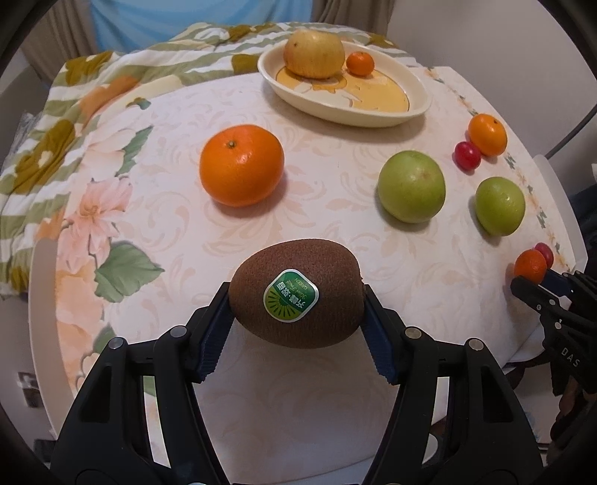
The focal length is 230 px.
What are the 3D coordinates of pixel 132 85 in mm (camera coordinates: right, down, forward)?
(-567, -488, 518)

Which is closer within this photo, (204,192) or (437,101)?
(204,192)

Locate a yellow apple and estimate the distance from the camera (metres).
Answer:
(313, 54), 0.197 metres

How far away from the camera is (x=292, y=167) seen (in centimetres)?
18.0

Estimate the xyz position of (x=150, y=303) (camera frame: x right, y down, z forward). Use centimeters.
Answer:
(-10.1, 5.2, 12.8)

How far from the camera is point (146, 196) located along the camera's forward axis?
0.162 metres

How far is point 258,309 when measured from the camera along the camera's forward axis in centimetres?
8.6

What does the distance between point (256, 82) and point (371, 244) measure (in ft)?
0.761

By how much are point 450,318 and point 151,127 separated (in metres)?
0.336

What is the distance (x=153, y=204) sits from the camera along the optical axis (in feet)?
0.524

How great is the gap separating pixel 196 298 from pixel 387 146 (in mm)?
207

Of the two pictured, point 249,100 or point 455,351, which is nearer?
point 455,351

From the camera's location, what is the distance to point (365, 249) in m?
0.154

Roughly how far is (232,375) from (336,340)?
73 mm

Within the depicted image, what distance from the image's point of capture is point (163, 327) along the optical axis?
12.2 centimetres

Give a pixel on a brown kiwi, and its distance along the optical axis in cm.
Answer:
[317,325], 8.3 cm

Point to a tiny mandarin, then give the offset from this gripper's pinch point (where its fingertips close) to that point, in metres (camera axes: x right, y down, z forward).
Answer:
(360, 63), offset (0.080, -0.243, 0.099)

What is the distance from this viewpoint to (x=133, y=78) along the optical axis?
508 millimetres

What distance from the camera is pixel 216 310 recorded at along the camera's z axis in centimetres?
8.6

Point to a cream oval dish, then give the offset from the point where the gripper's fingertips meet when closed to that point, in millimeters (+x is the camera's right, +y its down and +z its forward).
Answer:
[373,119], offset (66, -129, 46)

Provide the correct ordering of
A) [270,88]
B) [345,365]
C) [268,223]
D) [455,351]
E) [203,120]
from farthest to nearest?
1. [270,88]
2. [203,120]
3. [268,223]
4. [345,365]
5. [455,351]
